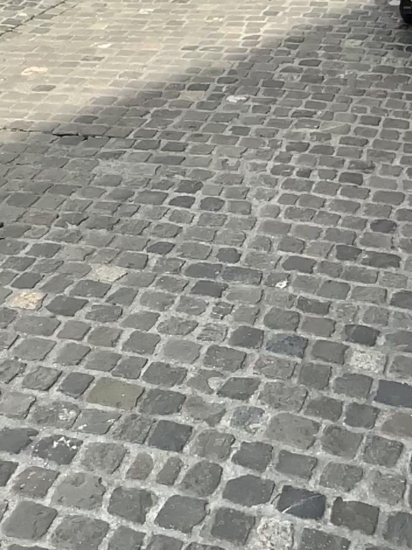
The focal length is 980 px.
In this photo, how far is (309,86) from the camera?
426 cm

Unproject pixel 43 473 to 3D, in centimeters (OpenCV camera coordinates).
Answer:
(-36, 43, 214)

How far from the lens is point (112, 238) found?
308cm

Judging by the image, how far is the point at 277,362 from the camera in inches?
97.5

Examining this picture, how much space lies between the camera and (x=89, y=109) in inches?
161

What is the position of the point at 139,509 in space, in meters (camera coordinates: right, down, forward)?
(-0.14, 0.49, 2.03)

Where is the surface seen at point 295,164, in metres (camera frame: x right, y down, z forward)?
(0.33, -0.40, 3.54)

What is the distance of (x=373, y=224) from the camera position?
314 centimetres

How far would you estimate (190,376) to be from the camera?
7.98 feet

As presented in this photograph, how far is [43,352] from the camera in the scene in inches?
99.8

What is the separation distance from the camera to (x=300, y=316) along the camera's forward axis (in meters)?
2.67

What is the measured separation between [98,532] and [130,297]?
910mm

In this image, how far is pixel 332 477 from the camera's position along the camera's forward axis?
2.12 metres
